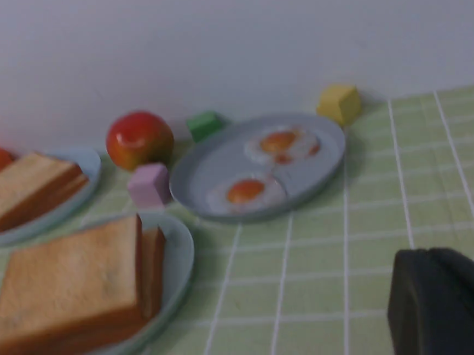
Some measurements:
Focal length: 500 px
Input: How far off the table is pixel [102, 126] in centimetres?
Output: 3.9
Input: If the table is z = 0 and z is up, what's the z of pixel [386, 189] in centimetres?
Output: 0.0
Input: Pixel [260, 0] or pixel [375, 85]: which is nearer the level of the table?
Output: pixel [375, 85]
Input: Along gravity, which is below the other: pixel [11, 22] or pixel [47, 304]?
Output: pixel [47, 304]
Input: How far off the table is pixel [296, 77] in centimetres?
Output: 5.0
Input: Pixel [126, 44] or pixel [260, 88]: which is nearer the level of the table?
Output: pixel [260, 88]
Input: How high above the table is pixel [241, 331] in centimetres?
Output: 0.0
